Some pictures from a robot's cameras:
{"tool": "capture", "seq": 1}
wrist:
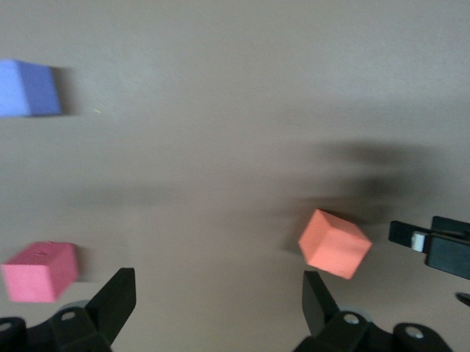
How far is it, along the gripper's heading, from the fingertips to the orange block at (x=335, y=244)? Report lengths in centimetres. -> About 19.2 cm
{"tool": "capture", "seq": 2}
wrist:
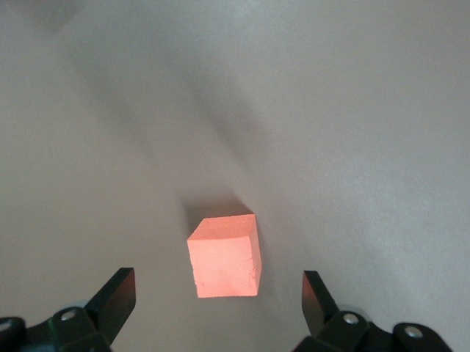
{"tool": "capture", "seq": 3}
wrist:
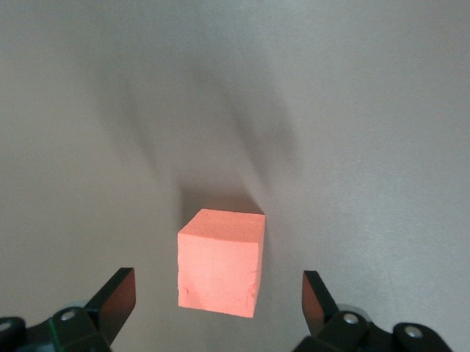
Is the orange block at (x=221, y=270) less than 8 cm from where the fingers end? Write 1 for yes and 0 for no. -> 1
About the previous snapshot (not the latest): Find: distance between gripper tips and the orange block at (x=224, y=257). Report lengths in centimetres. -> About 9.8 cm
